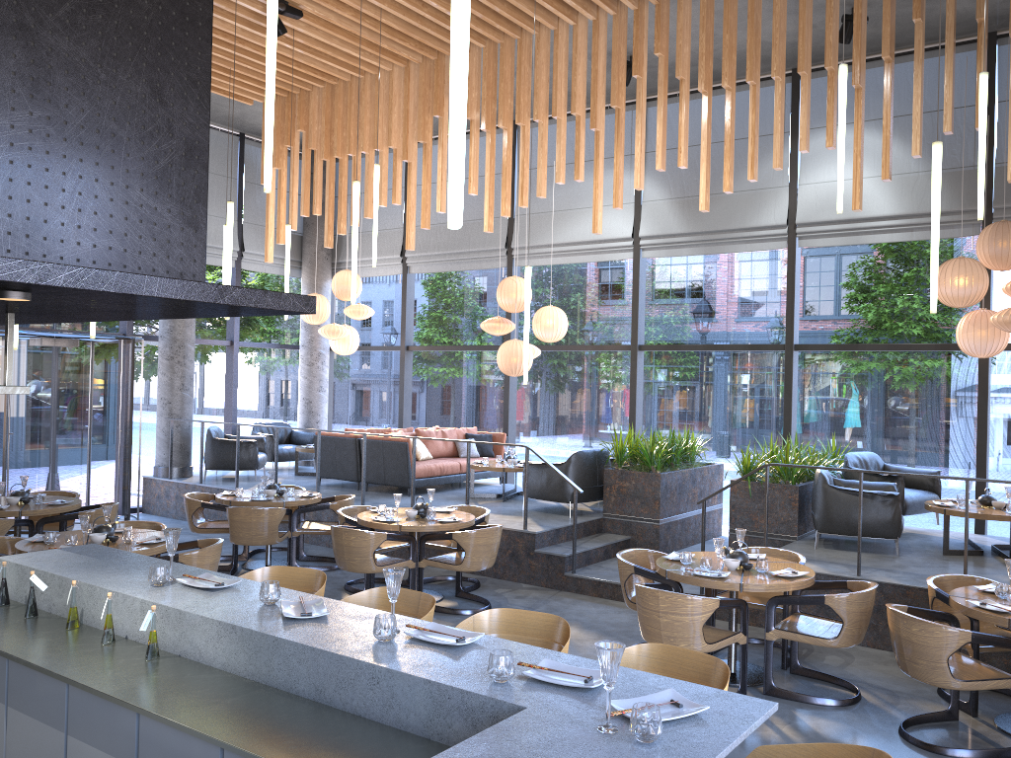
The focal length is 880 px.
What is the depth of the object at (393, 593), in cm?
318.9
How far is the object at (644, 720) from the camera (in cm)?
227.1
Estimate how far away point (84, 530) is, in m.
6.277
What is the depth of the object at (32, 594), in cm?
389.6
